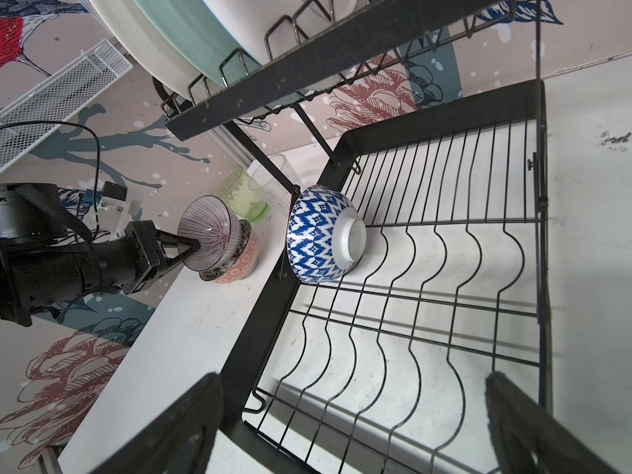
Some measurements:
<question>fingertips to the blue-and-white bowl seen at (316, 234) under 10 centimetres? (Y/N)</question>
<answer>N</answer>
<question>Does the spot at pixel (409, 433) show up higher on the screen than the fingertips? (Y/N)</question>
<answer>N</answer>
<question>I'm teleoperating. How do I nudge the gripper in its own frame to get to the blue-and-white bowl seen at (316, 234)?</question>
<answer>3.7 centimetres to the left; 4.1 centimetres down; 19.1 centimetres forward</answer>
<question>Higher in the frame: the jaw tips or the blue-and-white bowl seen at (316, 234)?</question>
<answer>the blue-and-white bowl seen at (316, 234)</answer>
